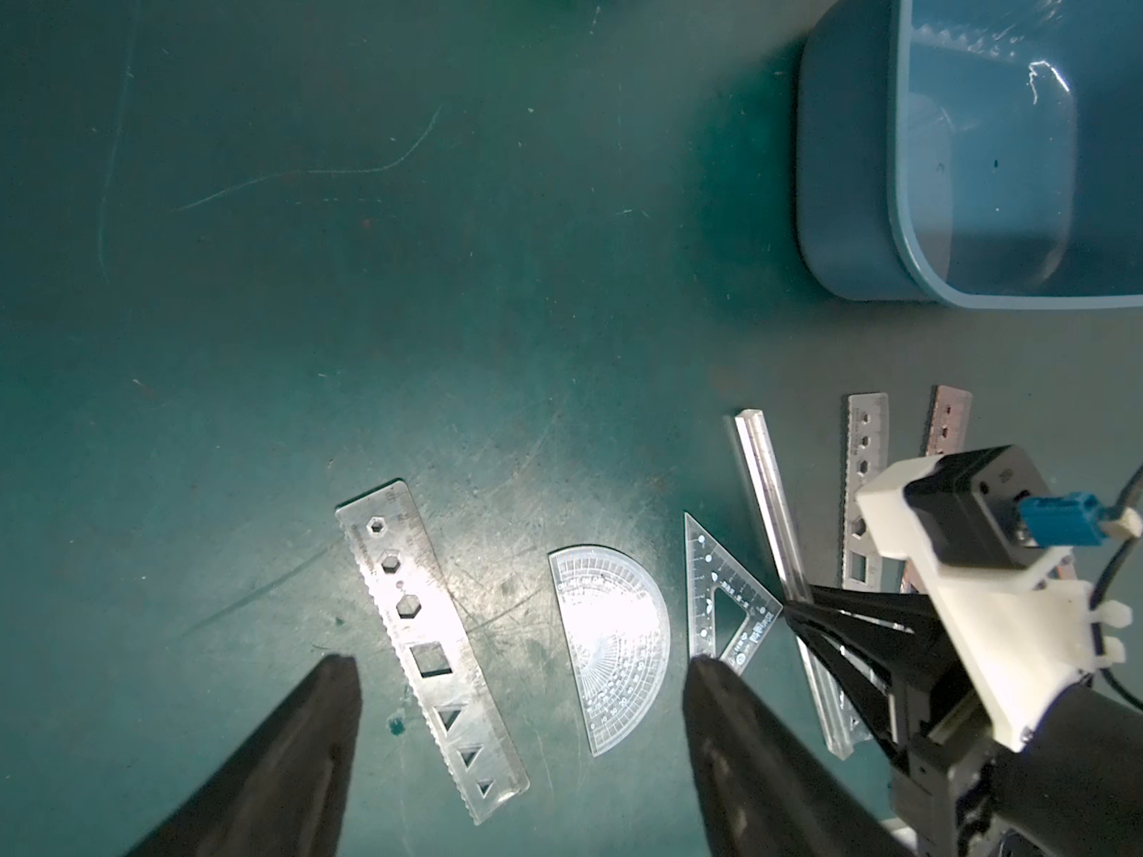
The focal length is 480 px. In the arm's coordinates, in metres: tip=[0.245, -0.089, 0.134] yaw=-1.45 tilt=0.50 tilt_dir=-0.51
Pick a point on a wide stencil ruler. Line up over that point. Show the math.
Wide stencil ruler: pixel (385, 530)
Going straight down, the gripper lands at: (438, 517)
Gap right in the picture: about -0.024 m
Gap up in the picture: about -0.004 m
Picture right, in the arm's axes = (cos(yaw), sin(yaw)) = (cos(-1.45), sin(-1.45)) = (0.121, -0.993)
Picture up, in the arm's axes = (-sin(yaw), cos(yaw)) = (0.993, 0.121)
Move = gap right * picture right + gap up * picture up = -0.024 * (0.121, -0.993) + (-0.004) * (0.993, 0.121) = (-0.007, 0.023) m
Goal = tip + move = (0.245, -0.089) + (-0.007, 0.023) = (0.238, -0.066) m
Length of the move = sqrt((-0.007)^2 + 0.023^2) = 0.024 m
Lined up before the move (within 0.02 m)? 0.024 >= 0.02, so no
